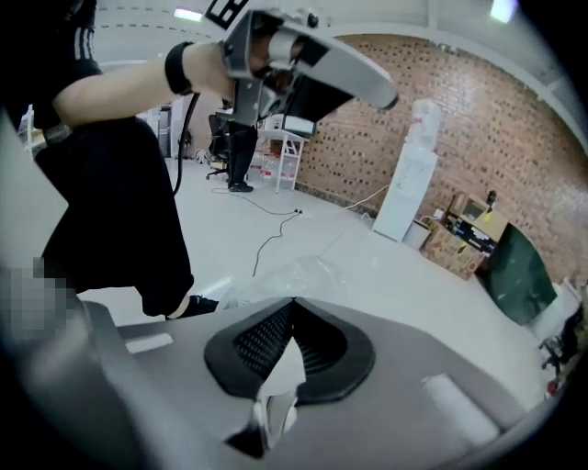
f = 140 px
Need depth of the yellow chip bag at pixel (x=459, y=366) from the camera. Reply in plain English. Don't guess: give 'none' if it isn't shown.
none

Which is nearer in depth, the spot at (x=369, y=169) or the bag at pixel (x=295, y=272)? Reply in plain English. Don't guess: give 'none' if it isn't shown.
Looks like the bag at pixel (x=295, y=272).

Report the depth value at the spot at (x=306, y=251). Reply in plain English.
About 0.812 m from the camera.

